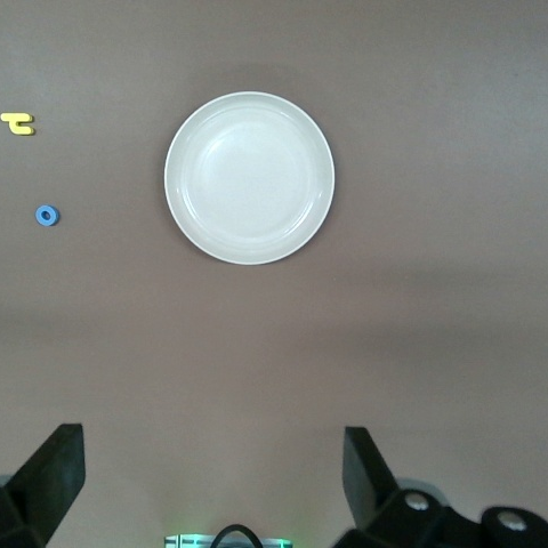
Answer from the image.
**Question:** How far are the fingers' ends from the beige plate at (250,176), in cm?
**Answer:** About 41.2 centimeters

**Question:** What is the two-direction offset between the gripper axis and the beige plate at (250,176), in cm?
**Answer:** 1.8 centimeters right, 13.6 centimeters up

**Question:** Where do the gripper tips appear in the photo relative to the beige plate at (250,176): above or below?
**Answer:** Below

